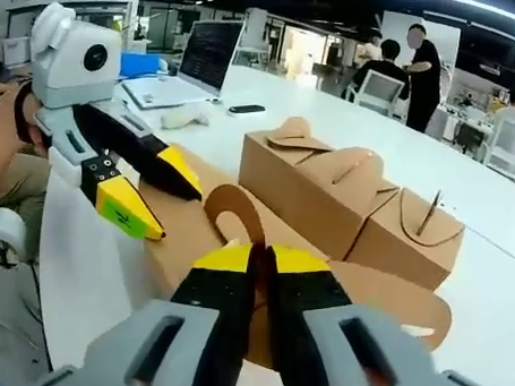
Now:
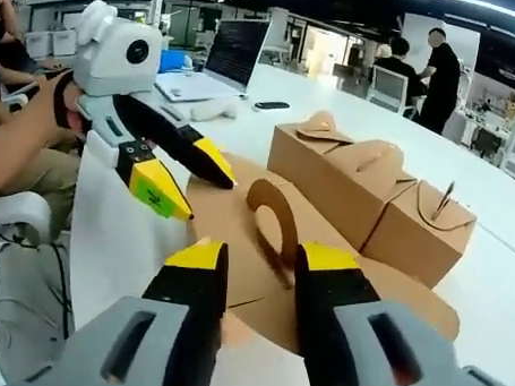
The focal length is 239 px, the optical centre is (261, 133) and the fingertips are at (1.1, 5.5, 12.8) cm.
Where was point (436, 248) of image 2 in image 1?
[422, 266]
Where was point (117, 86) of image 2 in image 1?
[76, 96]
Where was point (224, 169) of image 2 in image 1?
[191, 180]
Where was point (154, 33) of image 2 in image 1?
[114, 37]
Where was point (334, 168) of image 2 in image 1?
[308, 180]
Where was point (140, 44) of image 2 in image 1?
[99, 49]
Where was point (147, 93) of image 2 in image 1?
[108, 101]
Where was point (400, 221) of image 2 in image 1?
[381, 237]
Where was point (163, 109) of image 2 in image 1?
[125, 118]
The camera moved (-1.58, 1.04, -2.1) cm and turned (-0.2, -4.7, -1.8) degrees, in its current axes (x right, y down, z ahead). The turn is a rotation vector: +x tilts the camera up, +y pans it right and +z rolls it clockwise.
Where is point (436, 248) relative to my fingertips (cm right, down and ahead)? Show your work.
Same point in image 1: (422, 266)
Lens distortion: too large to triangulate
Depth by eye ≈ 15.1 cm
Right of the camera ≈ 15.6 cm
Down from the camera ≈ 10.3 cm
From the fingertips = (right, down, depth) - fingertips = (15.6, 10.3, 15.1) - (1.1, 5.5, 12.8) = (14.5, 4.8, 2.3) cm
Between the fingers? no
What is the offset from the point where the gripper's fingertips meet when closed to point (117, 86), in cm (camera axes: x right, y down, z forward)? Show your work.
Same point in image 1: (76, 96)
Lens distortion: too large to triangulate
Depth by eye ≈ 17.7 cm
Right of the camera ≈ -12.5 cm
Down from the camera ≈ -4.1 cm
From the fingertips = (right, down, depth) - fingertips = (-12.5, -4.1, 17.7) - (1.1, 5.5, 12.8) = (-13.6, -9.6, 4.9) cm
Between the fingers? no
